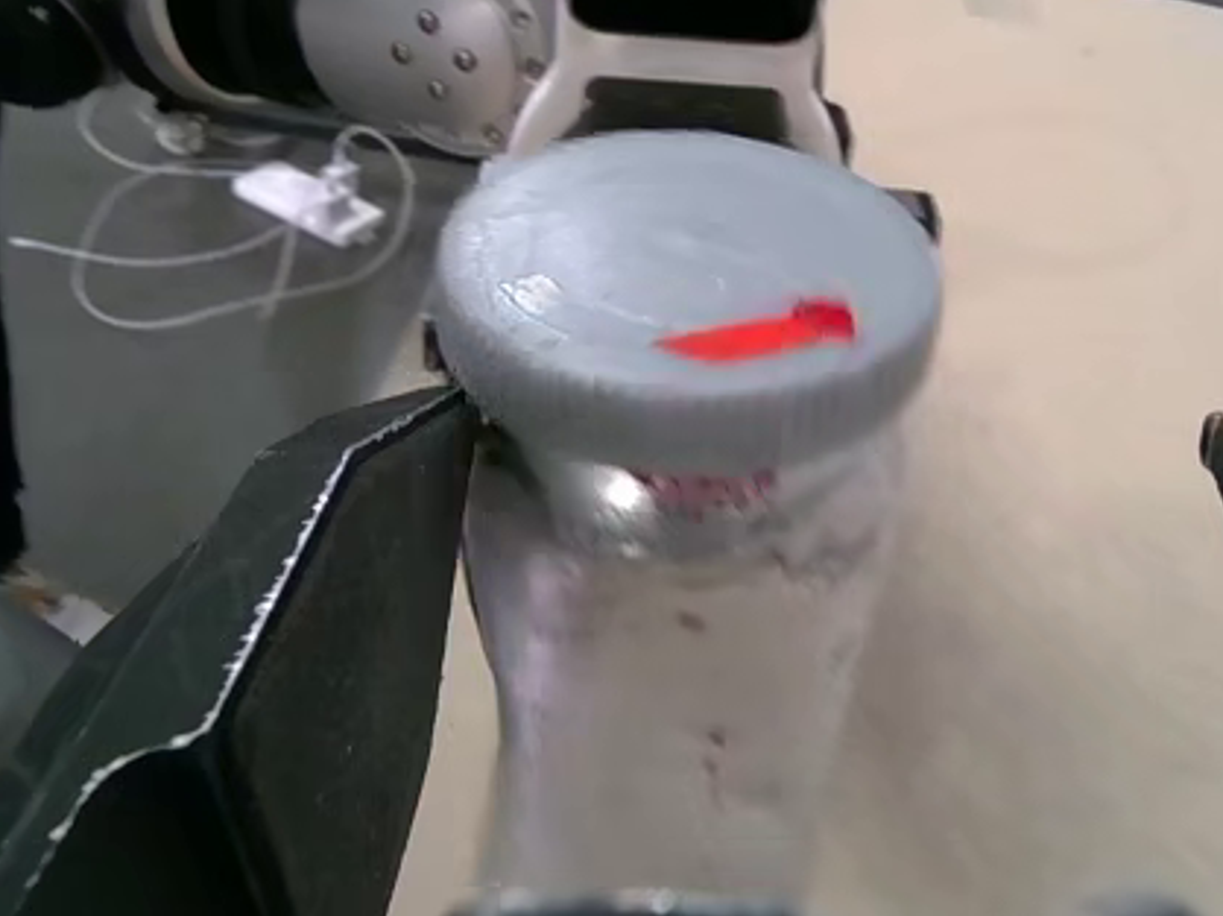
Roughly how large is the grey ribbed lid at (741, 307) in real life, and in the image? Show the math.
Physical span ≈ 4.3 cm
Edge pixels: (439, 280), (935, 325)
Span in the image = √((935 − 439)² + (325 − 280)²) = 498 px
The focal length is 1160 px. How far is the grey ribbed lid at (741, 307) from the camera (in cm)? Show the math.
Distance from the camera = focal length × physical span ÷ span in the image = 1160 × 4.3 ÷ 498 = 10.0 cm
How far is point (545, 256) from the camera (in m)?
0.10
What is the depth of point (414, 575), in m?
0.08
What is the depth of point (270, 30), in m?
0.27
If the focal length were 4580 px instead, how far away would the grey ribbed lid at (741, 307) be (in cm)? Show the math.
Distance from the camera = focal length × physical span ÷ span in the image = 4580 × 4.3 ÷ 498 = 39.5 cm
